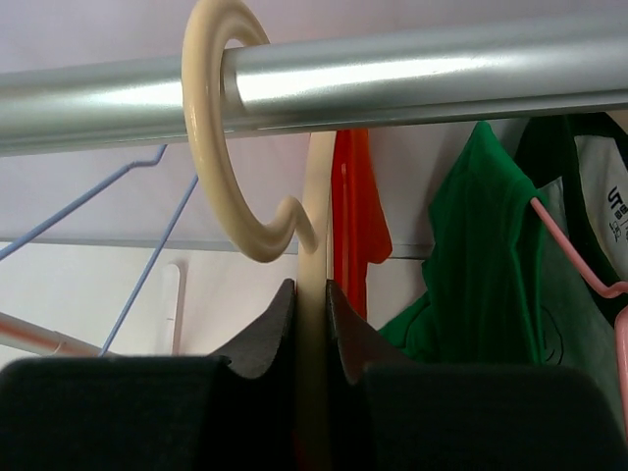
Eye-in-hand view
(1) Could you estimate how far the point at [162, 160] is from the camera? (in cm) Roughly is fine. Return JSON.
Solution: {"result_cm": 48}
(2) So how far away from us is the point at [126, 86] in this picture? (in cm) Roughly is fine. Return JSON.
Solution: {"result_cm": 8}
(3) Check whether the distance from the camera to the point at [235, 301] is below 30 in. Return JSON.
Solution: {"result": true}
